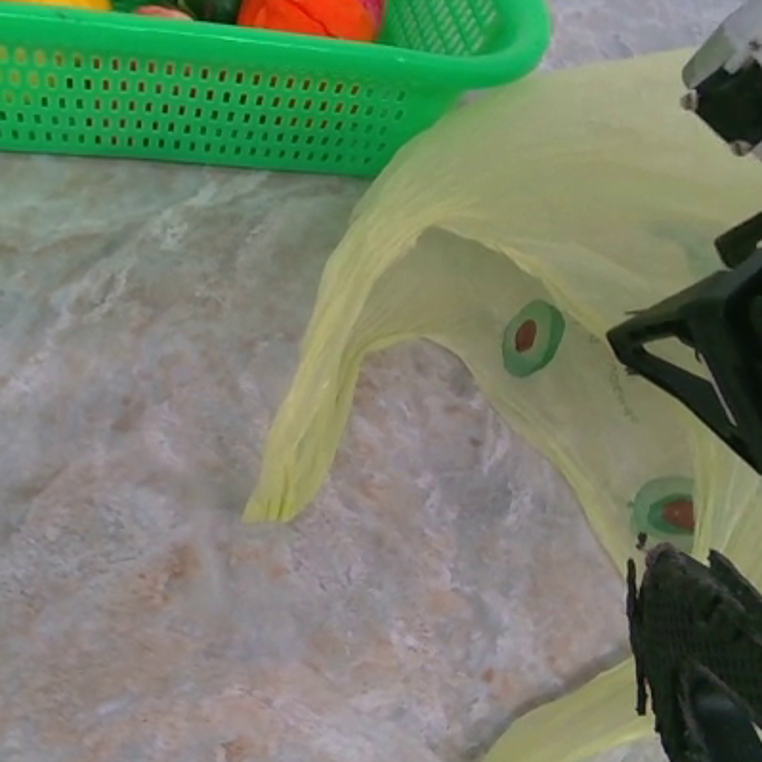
**Which direction, left or right, would a camera pan that heads toward the thin translucent pale-yellow plastic bag at (503, 182)?**
Right

**A puck slides from the thin translucent pale-yellow plastic bag at (503, 182) horizontally toward the left border of the image. Will it go over the image's central vertical line?**
Yes

